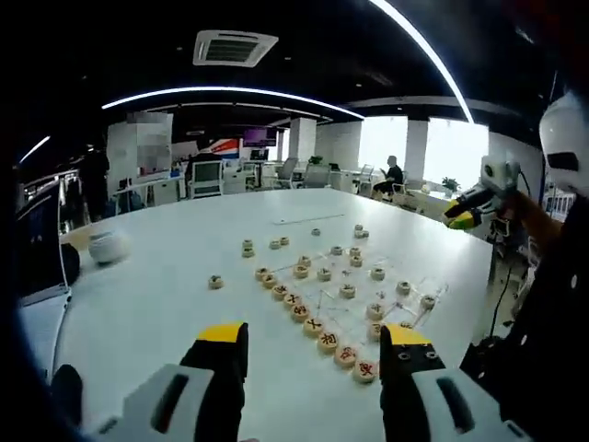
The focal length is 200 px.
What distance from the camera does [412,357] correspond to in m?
0.071

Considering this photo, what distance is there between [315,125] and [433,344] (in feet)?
22.369

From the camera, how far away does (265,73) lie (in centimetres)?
266.7

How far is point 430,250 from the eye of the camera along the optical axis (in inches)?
19.10

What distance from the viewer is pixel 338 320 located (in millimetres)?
252

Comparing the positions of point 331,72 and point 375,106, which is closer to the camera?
point 331,72

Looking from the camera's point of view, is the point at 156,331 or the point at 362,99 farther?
the point at 362,99

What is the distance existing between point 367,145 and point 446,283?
17.928 ft

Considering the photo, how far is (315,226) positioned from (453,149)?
174.96 inches

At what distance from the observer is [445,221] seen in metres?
0.280

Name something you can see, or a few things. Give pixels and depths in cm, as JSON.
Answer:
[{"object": "white worktop", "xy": [156, 285], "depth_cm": 27.0}]

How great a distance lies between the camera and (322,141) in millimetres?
6094

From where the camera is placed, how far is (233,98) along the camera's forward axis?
368.3 cm

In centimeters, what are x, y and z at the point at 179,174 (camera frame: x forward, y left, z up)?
(288.5, 241.5, 117.9)

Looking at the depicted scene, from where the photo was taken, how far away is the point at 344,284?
0.316 metres

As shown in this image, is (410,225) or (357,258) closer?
(357,258)

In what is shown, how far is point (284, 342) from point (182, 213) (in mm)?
720

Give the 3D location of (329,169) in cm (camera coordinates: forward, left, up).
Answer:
(319.7, -34.9, 117.0)
